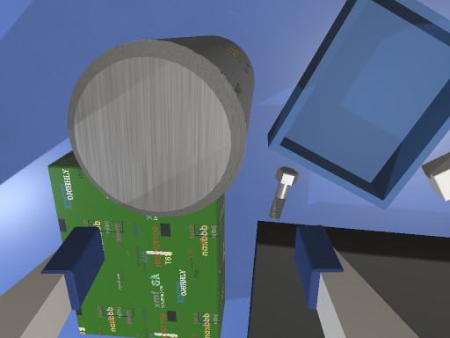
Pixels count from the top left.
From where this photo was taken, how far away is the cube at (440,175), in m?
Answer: Depth: 0.214 meters.
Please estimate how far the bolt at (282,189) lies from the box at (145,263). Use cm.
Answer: 10.0 centimeters
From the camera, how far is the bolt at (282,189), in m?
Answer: Depth: 0.237 meters.
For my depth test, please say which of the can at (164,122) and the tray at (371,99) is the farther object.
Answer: The tray lies farther out.
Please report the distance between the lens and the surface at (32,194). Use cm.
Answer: The surface at (32,194) sits about 26.8 centimeters away.
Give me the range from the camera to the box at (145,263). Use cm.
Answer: The box at (145,263) sits about 22.7 centimeters away.
